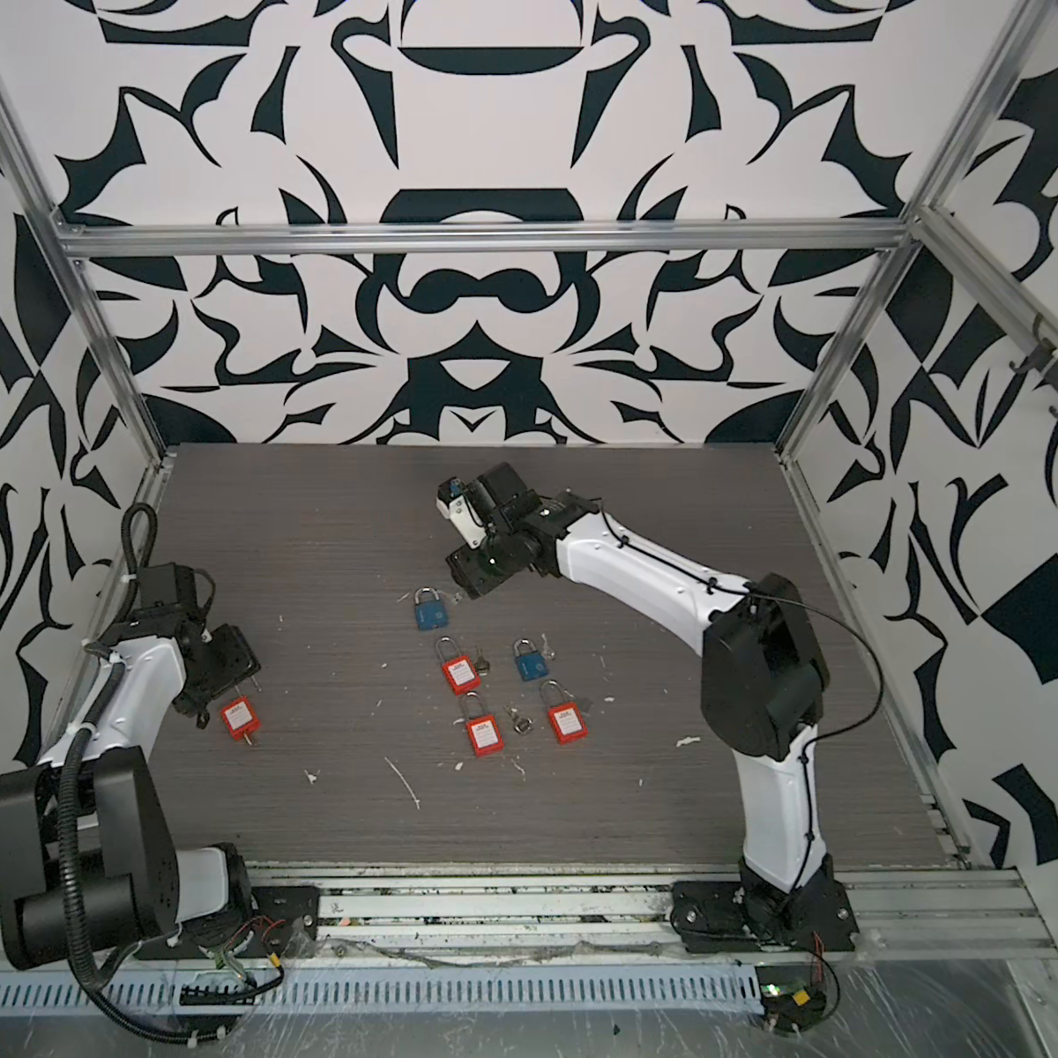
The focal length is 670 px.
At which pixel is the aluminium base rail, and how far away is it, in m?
(778, 919), 0.654 m
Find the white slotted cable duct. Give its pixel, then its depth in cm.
(687, 989), 71.7 cm
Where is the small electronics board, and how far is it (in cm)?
(790, 991), 72.2 cm
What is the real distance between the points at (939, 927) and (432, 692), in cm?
64.4
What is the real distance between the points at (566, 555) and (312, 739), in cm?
46.0
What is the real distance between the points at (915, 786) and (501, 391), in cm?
83.3
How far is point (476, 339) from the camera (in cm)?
111.7
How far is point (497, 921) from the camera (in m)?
0.764
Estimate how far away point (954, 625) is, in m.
0.883
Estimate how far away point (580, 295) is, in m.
1.062
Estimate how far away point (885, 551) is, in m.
1.019
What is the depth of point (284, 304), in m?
1.063
